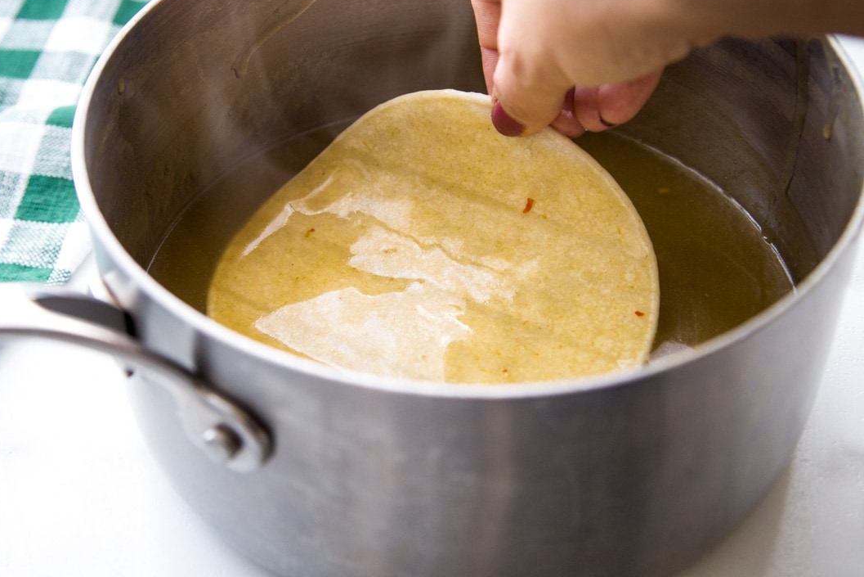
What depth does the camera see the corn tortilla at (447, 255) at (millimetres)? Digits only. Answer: 458
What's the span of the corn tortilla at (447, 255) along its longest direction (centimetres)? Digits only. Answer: 14.3
